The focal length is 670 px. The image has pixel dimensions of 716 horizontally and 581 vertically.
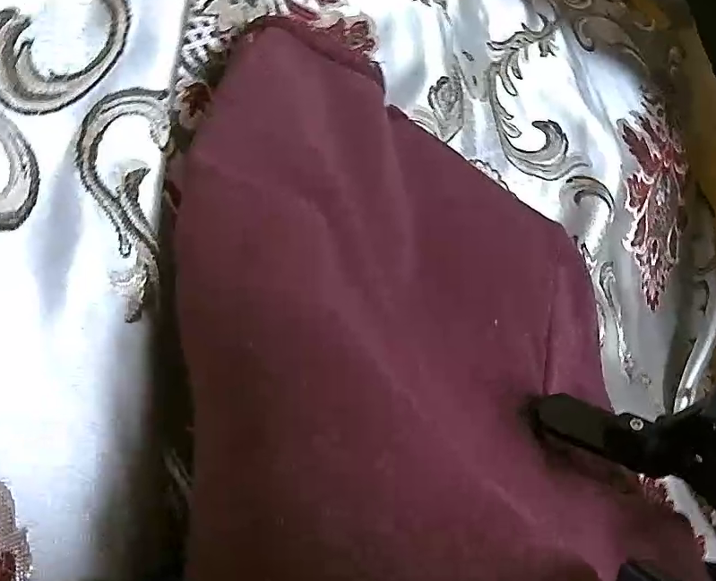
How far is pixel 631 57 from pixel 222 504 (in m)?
0.480

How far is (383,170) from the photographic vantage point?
0.221 m

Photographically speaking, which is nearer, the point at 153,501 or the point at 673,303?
the point at 153,501

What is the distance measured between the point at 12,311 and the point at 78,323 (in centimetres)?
1.7

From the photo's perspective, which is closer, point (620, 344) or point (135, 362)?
point (135, 362)

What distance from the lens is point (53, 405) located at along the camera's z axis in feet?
0.445

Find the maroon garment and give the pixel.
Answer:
[375,372]

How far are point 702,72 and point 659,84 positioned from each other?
0.468ft

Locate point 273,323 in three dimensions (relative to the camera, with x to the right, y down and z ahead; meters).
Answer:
(-0.019, 0.007, 0.151)

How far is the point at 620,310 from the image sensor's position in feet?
1.315

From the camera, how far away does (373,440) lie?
0.142 m

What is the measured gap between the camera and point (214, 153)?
0.617ft

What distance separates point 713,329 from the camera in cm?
46.4

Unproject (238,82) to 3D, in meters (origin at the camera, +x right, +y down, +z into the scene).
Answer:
(-0.039, -0.069, 0.211)

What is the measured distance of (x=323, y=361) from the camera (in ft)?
0.488

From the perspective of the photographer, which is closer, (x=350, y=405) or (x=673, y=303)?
(x=350, y=405)

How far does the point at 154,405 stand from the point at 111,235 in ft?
0.158

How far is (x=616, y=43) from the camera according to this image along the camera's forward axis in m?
0.477
